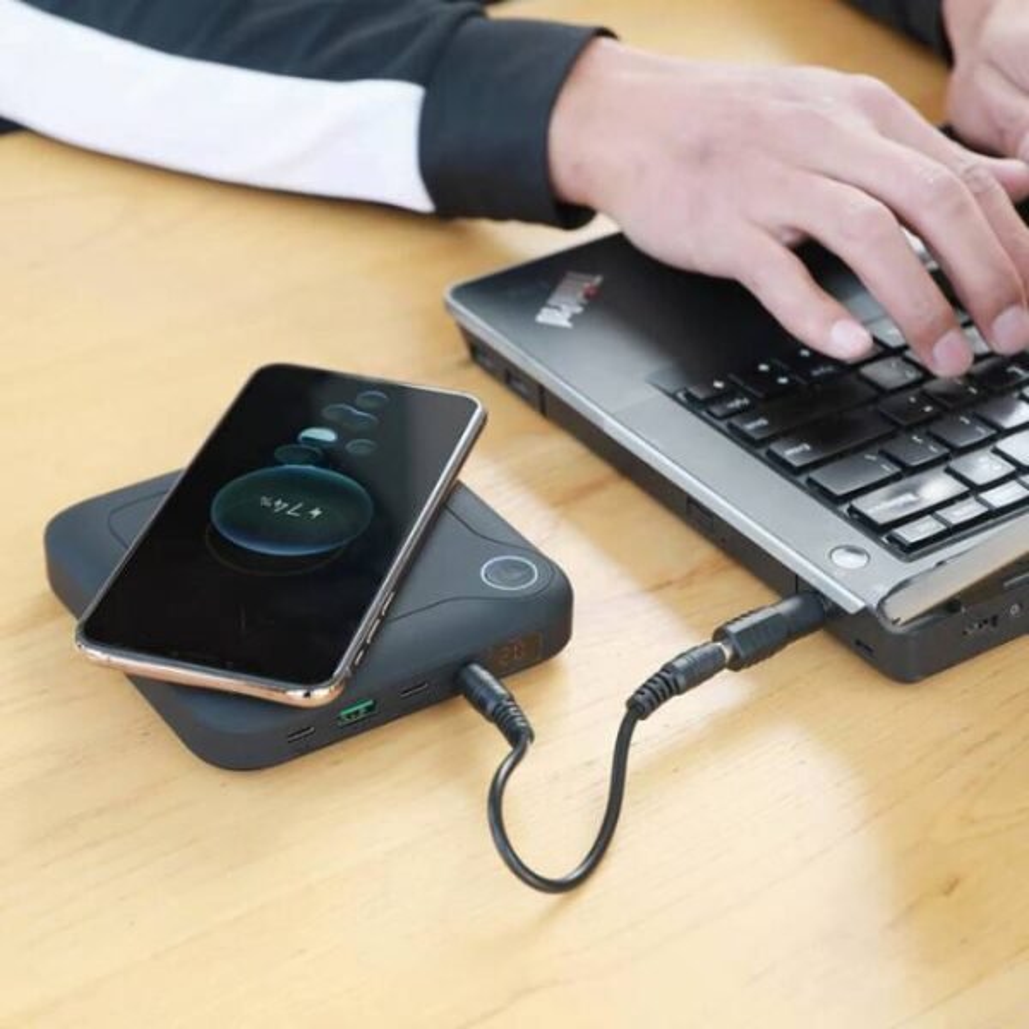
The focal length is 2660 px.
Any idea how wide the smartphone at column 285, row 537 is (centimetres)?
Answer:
From the image, the width of the smartphone at column 285, row 537 is estimated at 7.8 cm.
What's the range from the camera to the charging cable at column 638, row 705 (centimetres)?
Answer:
The depth of the charging cable at column 638, row 705 is 80.6 cm.
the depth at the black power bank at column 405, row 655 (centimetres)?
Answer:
In this image, the depth of the black power bank at column 405, row 655 is roughly 80.6 cm.
